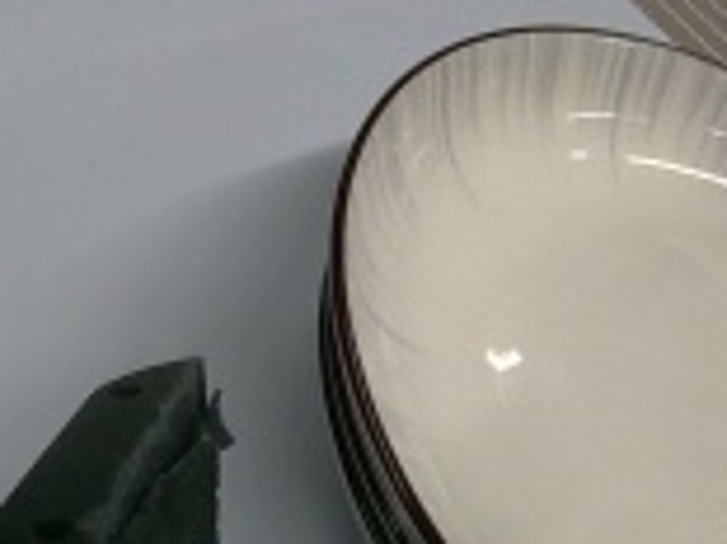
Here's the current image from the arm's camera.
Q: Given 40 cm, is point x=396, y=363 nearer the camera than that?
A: yes
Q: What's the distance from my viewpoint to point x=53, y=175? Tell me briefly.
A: It's about 23.2 cm away.
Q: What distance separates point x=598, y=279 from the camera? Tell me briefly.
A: The camera is 24.6 cm from point x=598, y=279.
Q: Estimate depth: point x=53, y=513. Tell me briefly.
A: Roughly 7.2 cm.
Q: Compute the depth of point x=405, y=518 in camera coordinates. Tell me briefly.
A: Roughly 15.3 cm.
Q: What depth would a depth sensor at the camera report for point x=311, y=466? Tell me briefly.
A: Somewhere near 20.7 cm.
